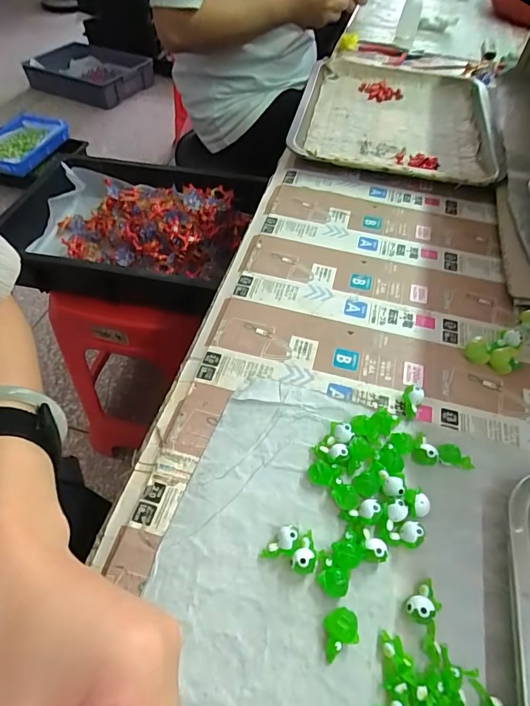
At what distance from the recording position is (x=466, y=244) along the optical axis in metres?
0.45

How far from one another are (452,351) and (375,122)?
39.5 cm

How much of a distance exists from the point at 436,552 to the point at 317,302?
22.0cm

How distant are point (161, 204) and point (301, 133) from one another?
30.6cm

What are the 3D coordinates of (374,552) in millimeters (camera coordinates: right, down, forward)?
(64, 117, 252)

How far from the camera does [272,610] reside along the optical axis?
0.801 feet

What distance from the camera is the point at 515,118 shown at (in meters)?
0.60

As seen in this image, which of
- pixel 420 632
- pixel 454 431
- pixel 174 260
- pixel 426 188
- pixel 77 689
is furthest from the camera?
pixel 174 260

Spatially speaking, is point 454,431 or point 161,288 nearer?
point 454,431

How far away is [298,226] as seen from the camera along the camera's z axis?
18.05 inches

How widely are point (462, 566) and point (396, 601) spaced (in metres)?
0.05

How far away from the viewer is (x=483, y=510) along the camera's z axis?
11.09 inches

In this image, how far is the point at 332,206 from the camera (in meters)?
0.48

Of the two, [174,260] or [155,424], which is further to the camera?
[174,260]

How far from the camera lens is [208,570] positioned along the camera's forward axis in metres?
0.26

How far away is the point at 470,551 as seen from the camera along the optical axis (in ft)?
0.88

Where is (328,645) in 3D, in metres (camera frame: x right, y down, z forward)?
(0.035, 0.158, 0.232)

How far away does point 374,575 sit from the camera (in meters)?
0.26

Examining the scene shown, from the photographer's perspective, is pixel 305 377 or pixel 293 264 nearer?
pixel 305 377

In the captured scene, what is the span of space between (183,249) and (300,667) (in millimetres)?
647

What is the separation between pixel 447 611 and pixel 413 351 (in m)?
0.19

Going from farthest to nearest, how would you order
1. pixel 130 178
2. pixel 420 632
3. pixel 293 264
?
pixel 130 178, pixel 293 264, pixel 420 632

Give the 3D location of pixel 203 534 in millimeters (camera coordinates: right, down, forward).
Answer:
(-38, 113, 267)
